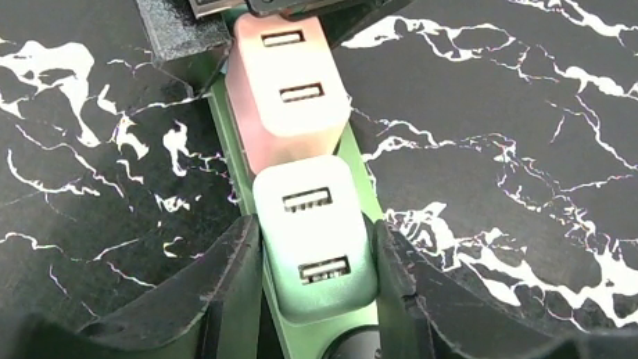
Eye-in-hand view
How wide is the teal plug located at (307,197), so I know how far to open the claw?
2.5 centimeters wide.
Could you work out the distance between the socket located at (289,100) and the teal plug located at (307,197)?
About 2.6 centimeters apart.
Guess the length of the teal plug located at (307,197).
Approximately 3.9 centimeters.
